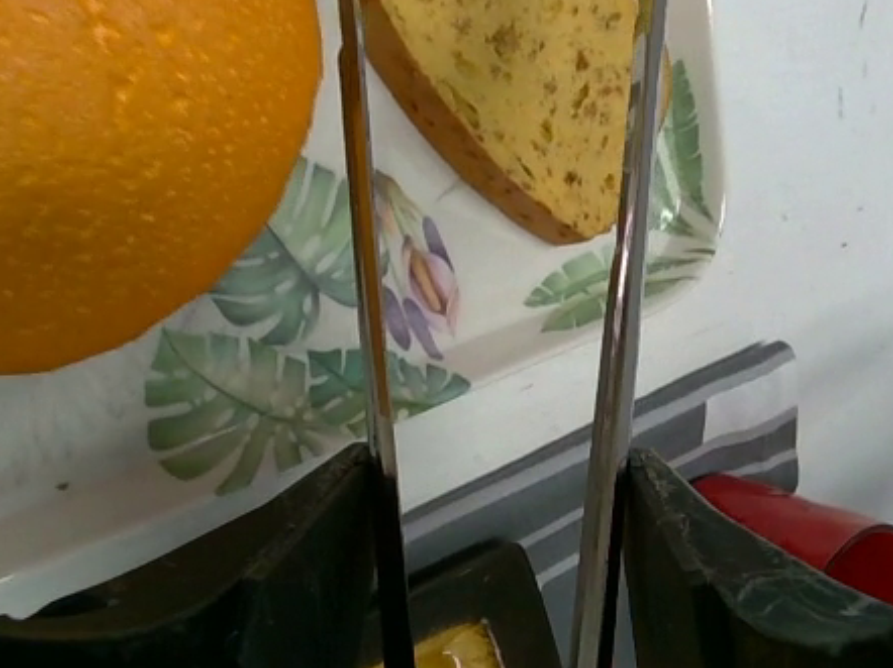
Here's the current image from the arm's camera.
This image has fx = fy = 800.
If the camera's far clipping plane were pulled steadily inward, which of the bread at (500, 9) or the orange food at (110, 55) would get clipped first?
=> The bread
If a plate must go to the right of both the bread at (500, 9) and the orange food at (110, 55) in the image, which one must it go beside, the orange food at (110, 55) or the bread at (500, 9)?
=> The bread
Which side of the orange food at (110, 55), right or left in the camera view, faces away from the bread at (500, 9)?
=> Left
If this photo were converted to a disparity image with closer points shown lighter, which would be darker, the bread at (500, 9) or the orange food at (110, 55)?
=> The bread
